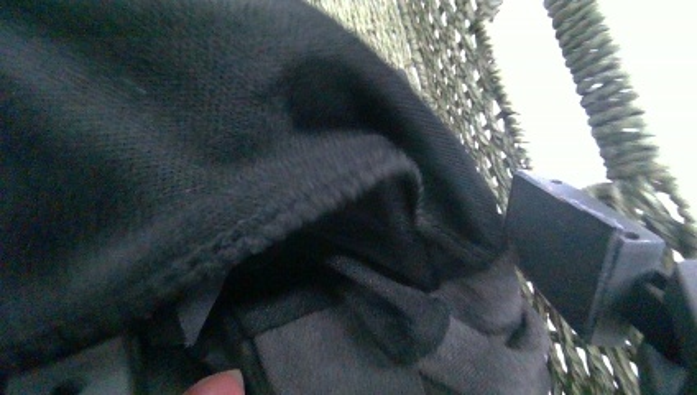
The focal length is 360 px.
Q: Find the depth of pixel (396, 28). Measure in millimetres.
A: 221
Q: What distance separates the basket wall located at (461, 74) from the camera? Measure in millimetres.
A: 173
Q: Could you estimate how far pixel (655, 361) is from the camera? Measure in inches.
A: 2.5
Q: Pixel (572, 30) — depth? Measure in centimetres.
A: 10.6
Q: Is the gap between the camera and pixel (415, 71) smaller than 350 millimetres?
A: yes
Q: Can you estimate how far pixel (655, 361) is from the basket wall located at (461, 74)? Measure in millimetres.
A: 142
